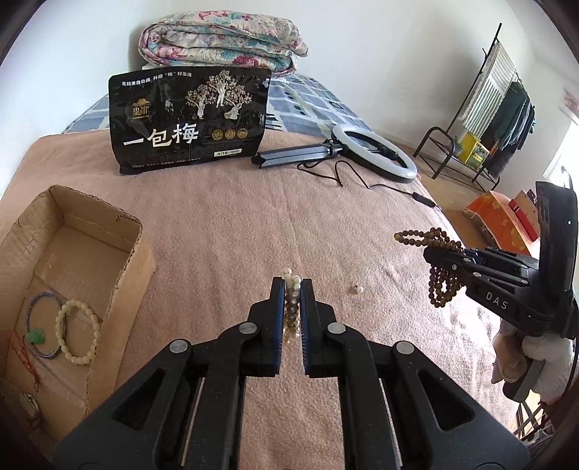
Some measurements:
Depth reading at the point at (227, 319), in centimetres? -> The point at (227, 319) sits about 18.5 centimeters away.
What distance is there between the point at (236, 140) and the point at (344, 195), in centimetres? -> Looks like 19.8 centimeters.
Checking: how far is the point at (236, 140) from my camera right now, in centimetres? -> The depth is 31.8 centimeters.
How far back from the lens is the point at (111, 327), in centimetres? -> The point at (111, 327) sits about 10.2 centimeters away.
